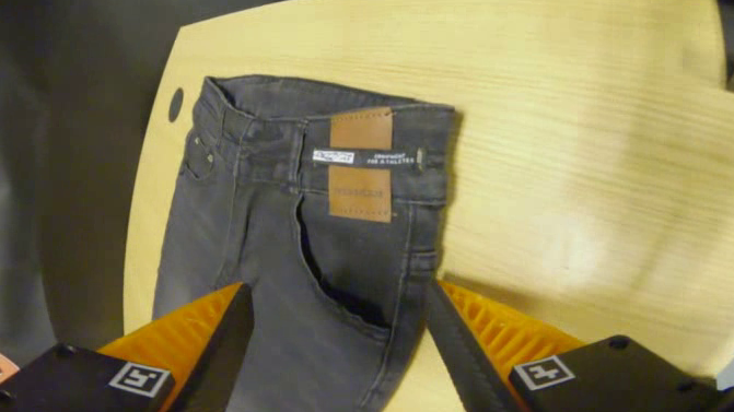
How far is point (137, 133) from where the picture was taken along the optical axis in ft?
1.62

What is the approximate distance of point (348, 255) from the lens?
0.21 meters

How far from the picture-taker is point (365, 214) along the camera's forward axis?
0.20 meters

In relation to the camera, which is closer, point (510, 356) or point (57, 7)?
point (510, 356)

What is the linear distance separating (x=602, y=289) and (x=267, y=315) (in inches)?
8.93

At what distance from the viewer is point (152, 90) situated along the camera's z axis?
482 mm

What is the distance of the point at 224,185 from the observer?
0.30m

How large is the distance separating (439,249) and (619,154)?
0.10 m

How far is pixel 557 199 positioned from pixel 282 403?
267 millimetres

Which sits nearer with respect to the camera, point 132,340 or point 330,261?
point 132,340

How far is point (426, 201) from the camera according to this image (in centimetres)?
18.1

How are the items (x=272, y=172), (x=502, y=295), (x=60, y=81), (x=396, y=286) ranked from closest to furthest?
(x=502, y=295) < (x=396, y=286) < (x=272, y=172) < (x=60, y=81)

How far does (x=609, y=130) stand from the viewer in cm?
12.7

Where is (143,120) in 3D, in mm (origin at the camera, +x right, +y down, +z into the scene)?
(-379, -150, 495)

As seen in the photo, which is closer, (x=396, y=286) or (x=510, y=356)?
(x=510, y=356)

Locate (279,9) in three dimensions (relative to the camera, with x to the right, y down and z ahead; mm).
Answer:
(-80, -205, 271)

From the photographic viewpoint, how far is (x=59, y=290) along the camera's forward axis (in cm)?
46.2

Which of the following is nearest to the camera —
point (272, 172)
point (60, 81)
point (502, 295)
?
point (502, 295)

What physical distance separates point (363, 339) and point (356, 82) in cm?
18.4

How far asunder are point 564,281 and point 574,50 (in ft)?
0.40

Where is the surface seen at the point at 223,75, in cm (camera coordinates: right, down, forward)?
(-15.3, -15.4, 32.9)

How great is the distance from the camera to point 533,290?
0.501 ft

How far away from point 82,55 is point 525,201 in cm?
59.9
